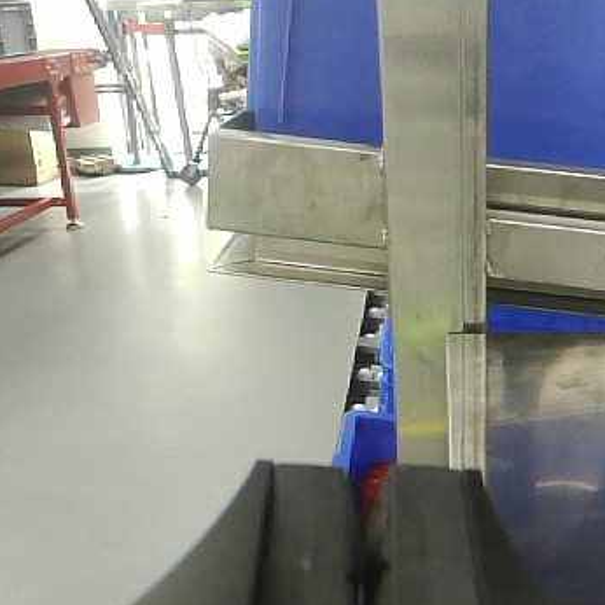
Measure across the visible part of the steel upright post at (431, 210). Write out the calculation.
Actual size: about 6.0 cm
Edges: (387, 210), (485, 210)
Size in pixels = 485 - 387 = 98 px
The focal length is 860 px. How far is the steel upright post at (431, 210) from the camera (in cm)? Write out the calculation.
Distance = focal length * actual size / size in pixels = 860 * 6.0 / 98 = 52.7 cm
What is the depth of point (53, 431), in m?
2.324
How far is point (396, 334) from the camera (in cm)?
54.1
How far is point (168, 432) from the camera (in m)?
2.315
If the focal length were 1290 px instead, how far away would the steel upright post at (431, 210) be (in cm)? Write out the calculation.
Distance = focal length * actual size / size in pixels = 1290 * 6.0 / 98 = 79.0 cm
